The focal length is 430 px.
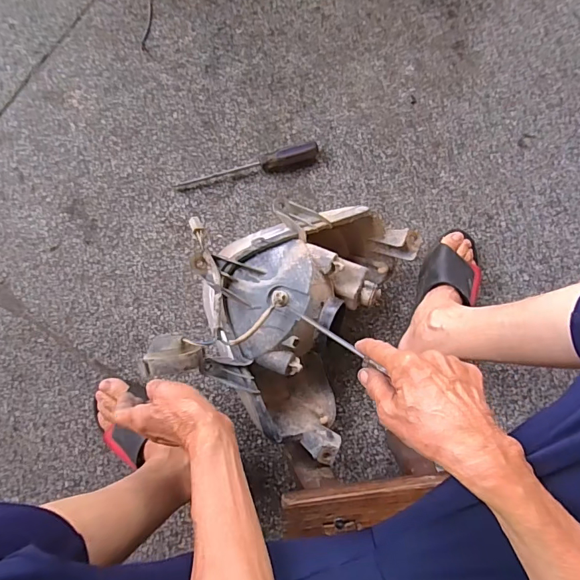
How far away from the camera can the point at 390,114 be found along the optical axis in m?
0.711

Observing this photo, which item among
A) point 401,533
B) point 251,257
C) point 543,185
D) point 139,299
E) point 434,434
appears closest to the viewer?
point 434,434

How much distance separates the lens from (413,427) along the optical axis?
0.321 meters

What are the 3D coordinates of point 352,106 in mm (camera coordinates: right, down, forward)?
(102, -302, 707)

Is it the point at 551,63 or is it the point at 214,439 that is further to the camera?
the point at 551,63

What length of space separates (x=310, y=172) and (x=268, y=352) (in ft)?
1.034

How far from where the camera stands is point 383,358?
0.363 m

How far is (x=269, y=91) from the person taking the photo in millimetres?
701

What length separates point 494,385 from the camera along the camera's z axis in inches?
26.78

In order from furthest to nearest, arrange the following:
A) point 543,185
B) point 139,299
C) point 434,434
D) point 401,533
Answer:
point 543,185 → point 139,299 → point 401,533 → point 434,434

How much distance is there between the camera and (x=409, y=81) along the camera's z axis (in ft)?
2.359

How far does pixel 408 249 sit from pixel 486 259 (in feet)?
0.575

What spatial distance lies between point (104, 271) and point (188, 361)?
24.5 cm

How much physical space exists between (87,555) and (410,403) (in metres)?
0.295

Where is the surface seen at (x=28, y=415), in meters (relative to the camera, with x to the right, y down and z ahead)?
(-0.377, 0.180, 0.619)

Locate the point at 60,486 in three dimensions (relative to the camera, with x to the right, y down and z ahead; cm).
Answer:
(-32.9, 28.1, 61.6)

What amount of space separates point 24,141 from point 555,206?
2.823ft

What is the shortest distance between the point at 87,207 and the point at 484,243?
0.629 metres

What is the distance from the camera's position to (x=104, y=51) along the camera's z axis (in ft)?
2.252

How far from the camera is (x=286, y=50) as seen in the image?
71.0 cm

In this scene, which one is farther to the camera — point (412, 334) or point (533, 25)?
point (533, 25)

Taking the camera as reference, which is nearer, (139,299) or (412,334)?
(412,334)

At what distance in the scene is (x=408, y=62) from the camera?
2.366ft
